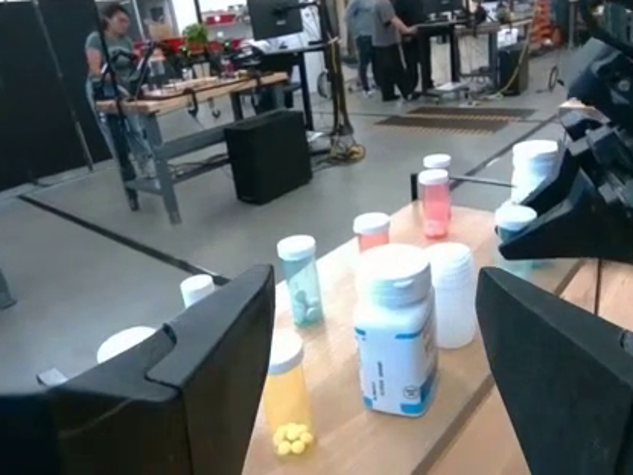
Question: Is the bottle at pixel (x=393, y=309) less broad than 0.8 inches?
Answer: No.

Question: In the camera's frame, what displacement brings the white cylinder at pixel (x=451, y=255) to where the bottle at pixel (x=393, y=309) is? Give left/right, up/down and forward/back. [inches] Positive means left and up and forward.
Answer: 1.6, -0.8, -2.2

